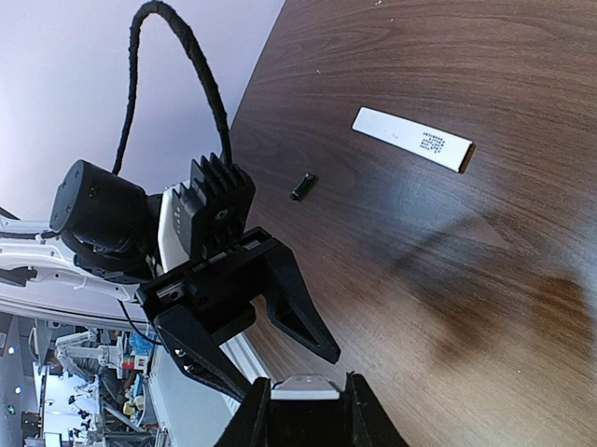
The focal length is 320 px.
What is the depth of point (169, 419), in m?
0.68
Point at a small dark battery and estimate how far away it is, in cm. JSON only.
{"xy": [310, 179], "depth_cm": 39.5}
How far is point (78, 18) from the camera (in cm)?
45.5
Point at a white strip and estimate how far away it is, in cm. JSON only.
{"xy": [434, 144], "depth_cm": 26.0}
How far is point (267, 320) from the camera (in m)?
0.42
